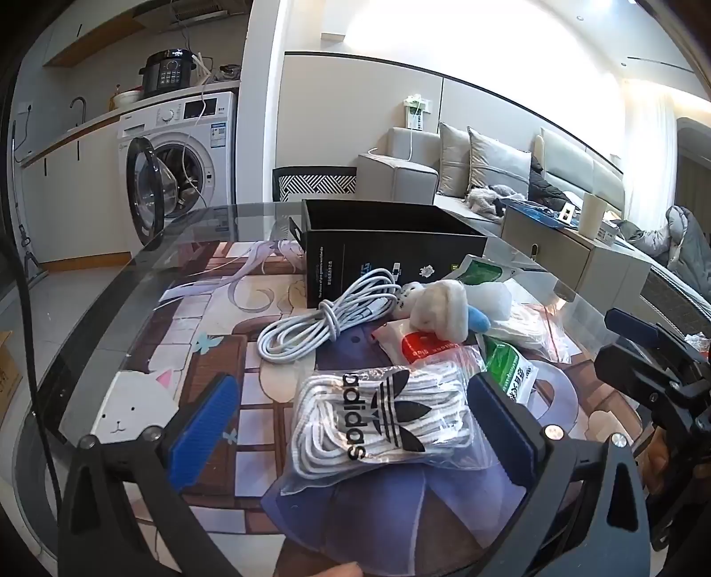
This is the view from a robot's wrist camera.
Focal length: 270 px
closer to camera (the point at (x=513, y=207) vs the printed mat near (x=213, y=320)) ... The printed mat near (x=213, y=320)
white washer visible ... Yes
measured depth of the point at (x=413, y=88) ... 1368 mm
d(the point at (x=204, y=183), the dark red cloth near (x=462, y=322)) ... Not visible
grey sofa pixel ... (x=400, y=178)
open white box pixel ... No open white box visible
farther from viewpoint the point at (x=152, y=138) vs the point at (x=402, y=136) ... The point at (x=402, y=136)
